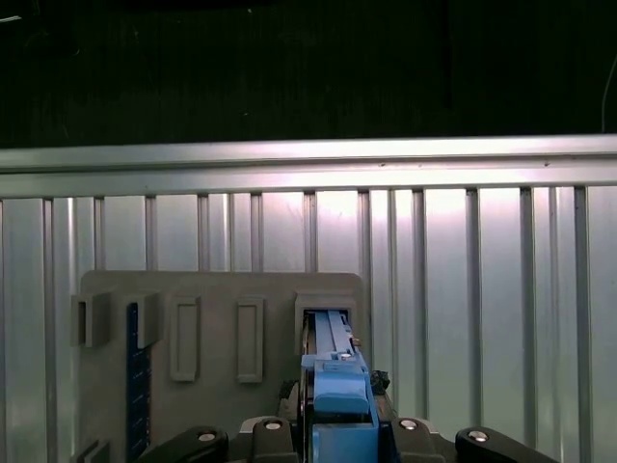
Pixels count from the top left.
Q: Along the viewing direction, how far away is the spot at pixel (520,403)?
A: Roughly 11.0 in.
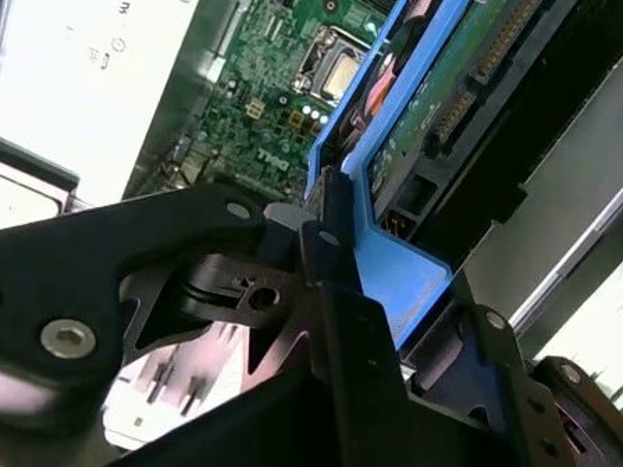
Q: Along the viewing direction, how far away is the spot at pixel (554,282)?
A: Roughly 12.1 in.
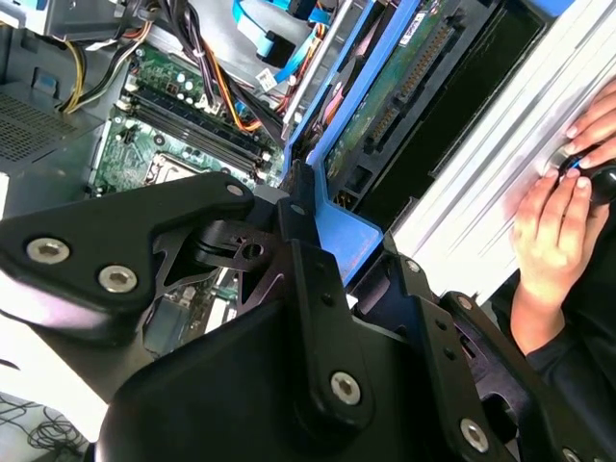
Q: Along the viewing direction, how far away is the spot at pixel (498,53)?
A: Roughly 4.5 in.
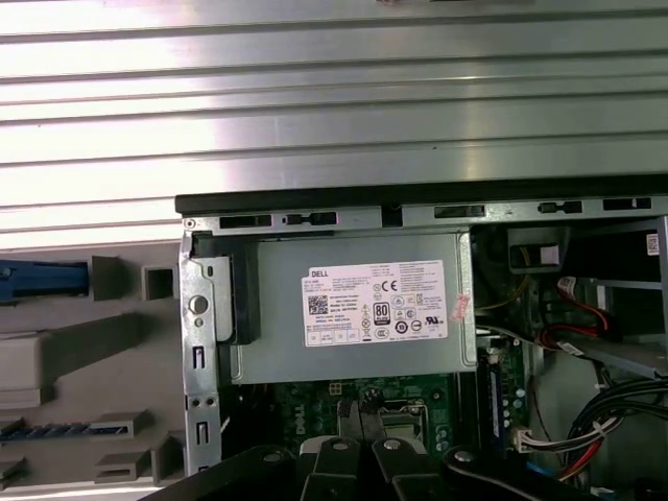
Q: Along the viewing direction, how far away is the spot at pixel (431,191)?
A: Roughly 8.4 in.
